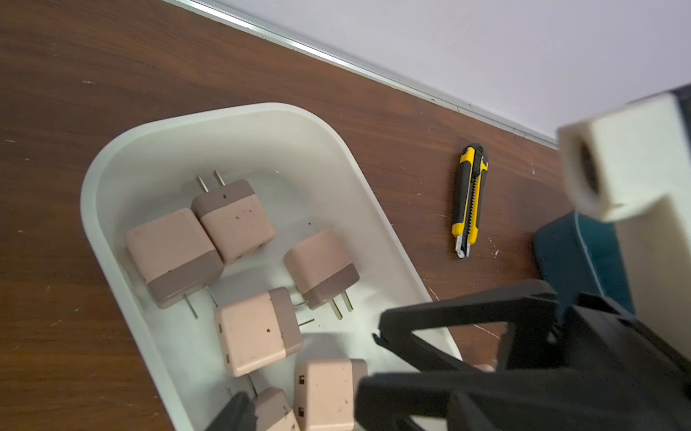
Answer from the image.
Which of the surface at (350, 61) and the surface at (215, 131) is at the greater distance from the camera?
The surface at (350, 61)
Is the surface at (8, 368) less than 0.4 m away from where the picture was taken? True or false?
True
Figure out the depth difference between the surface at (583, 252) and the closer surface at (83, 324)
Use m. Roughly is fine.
0.18 m
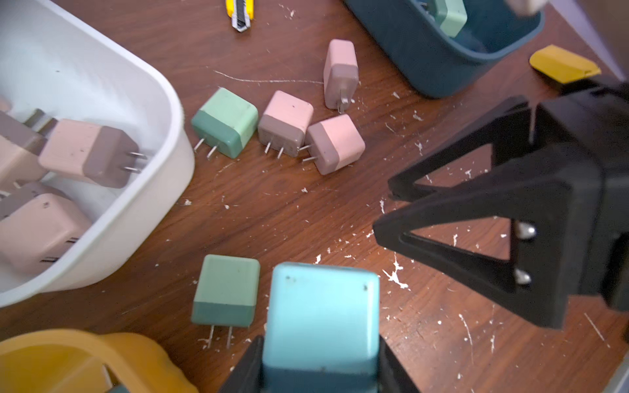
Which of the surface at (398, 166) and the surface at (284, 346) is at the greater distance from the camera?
The surface at (398, 166)
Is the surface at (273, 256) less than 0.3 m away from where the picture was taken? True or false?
True
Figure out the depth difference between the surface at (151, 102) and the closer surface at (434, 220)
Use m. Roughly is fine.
0.08 m
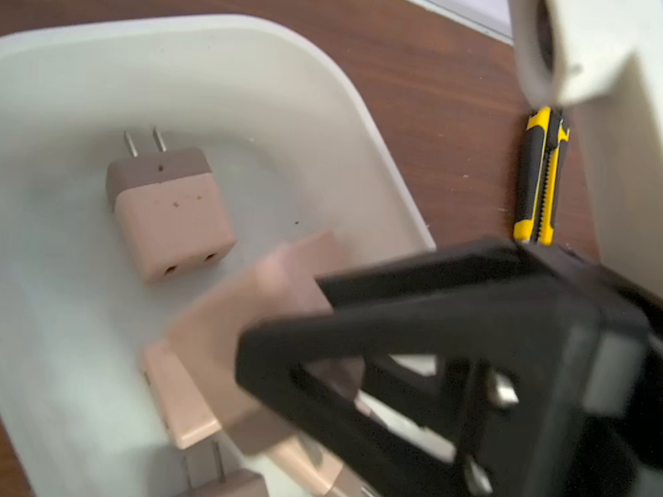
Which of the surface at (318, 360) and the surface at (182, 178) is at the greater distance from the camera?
The surface at (182, 178)
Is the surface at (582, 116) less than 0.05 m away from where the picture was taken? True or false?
False
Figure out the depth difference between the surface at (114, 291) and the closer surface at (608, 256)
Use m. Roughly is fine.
0.08 m
